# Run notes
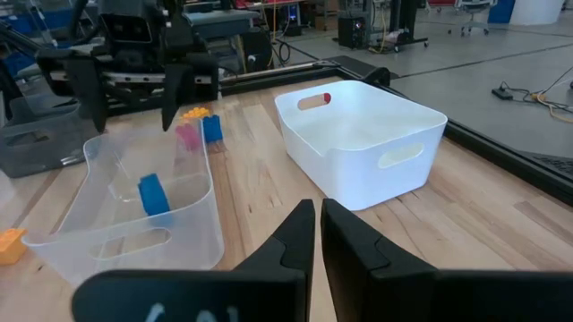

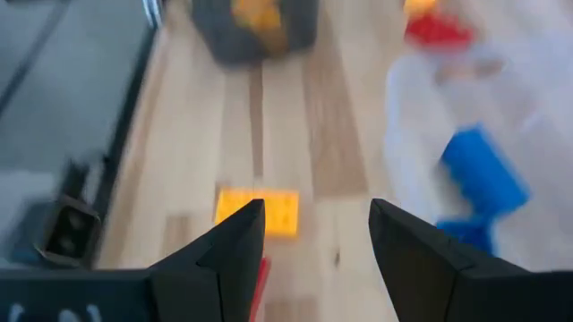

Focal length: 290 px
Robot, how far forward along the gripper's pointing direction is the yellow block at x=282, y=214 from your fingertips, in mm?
95
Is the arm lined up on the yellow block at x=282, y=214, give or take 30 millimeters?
No.
